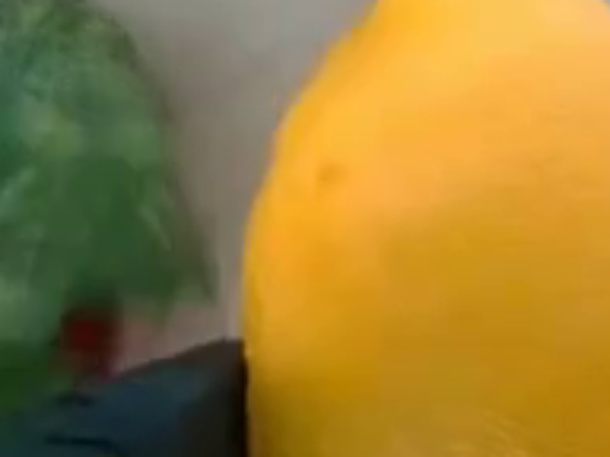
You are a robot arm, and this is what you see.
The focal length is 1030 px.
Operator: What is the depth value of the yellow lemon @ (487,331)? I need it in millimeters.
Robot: 84
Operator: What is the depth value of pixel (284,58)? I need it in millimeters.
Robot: 143
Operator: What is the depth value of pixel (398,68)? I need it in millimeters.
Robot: 88
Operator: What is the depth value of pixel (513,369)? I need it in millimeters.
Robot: 85
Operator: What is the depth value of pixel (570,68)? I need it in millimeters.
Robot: 86
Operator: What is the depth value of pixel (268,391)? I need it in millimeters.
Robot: 93
